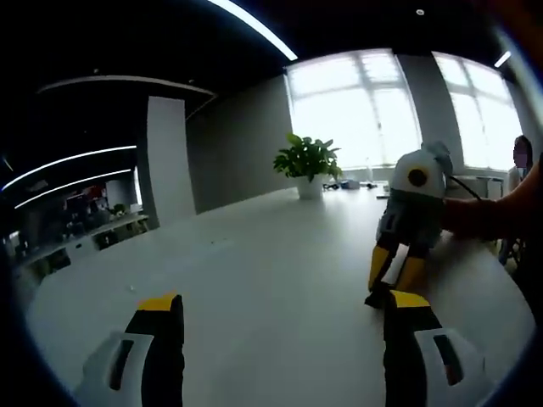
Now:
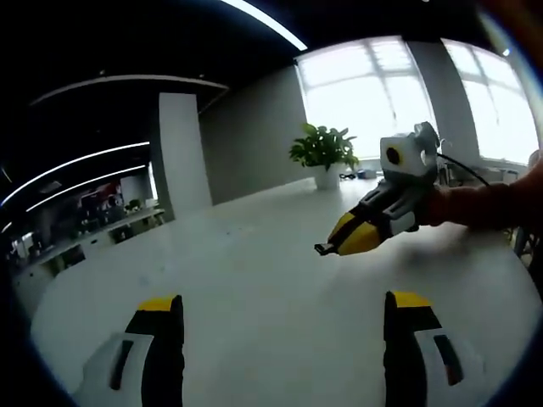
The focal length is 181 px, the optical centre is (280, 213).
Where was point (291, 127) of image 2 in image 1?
[276, 137]
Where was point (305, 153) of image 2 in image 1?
[288, 163]
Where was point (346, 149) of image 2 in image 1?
[330, 160]
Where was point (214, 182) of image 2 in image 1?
[198, 190]
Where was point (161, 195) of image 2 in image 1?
[146, 201]
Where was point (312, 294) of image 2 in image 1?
[303, 298]
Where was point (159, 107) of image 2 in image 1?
[148, 110]
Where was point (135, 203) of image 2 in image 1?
[120, 207]
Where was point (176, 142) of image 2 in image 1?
[162, 147]
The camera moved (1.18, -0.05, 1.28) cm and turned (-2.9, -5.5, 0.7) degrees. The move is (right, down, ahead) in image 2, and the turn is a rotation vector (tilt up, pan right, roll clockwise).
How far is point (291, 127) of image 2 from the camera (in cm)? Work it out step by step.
Match in image 1: (276, 137)
Lens distortion: too large to triangulate
Depth by eye: about 239.3 cm
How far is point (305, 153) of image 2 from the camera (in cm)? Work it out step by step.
Match in image 1: (288, 163)
Lens distortion: small
Without the rotation = (288, 163) rotated by (2.9, 5.5, -0.7) degrees = (305, 152)
Parallax in y = 152 - 153 = -1 px, too small to triangulate
Depth by eye: about 95.0 cm
